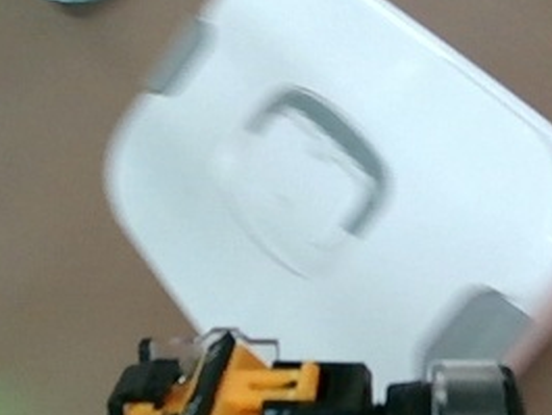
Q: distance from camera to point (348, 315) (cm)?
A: Roughly 47.3 centimeters
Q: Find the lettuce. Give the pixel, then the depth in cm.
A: I don't see any lettuce in this image.
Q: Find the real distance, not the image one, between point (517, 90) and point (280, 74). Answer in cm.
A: Roughly 19.3 centimeters
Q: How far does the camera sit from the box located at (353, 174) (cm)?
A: Roughly 49.3 centimeters
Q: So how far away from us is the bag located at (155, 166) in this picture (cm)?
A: No bag in view, so I can't say.
